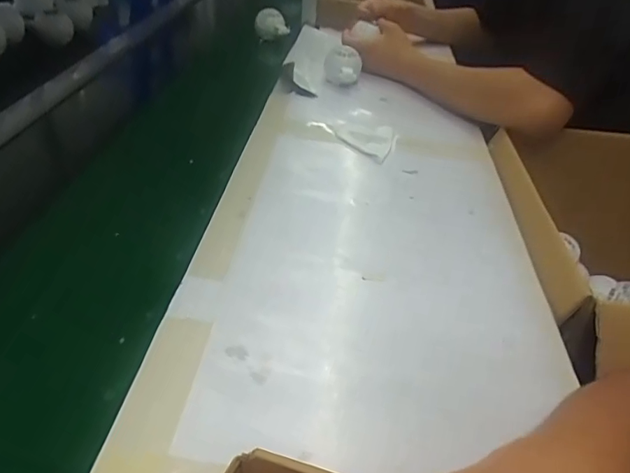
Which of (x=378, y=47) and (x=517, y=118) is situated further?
(x=378, y=47)

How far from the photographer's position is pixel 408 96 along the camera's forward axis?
2.882 feet

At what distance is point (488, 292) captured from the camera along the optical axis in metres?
0.49

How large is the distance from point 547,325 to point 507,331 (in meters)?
0.04

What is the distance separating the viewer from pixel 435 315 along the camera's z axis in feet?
1.48

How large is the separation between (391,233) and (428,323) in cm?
13.7

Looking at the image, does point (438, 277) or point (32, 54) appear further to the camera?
point (32, 54)

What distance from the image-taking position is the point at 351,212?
0.57m

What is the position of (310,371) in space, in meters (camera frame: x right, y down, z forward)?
(-0.004, 0.103, 0.385)

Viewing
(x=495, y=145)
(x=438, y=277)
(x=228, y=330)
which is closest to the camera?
(x=228, y=330)

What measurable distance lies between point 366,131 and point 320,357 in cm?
38.8

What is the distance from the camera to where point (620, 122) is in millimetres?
1276

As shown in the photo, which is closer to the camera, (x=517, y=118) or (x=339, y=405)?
(x=339, y=405)

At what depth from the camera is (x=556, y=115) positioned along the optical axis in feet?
2.28

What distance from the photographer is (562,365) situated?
409 millimetres

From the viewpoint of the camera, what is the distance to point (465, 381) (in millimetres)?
396

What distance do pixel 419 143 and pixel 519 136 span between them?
0.467 feet

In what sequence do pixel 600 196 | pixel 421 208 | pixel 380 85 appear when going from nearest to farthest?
1. pixel 421 208
2. pixel 600 196
3. pixel 380 85

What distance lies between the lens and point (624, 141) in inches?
28.75

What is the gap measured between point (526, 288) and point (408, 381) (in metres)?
0.18

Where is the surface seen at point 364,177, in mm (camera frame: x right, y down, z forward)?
(62, -74, 626)

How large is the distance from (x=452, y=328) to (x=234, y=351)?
19.2 centimetres

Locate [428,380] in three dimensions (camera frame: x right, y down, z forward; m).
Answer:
(0.089, 0.113, 0.391)
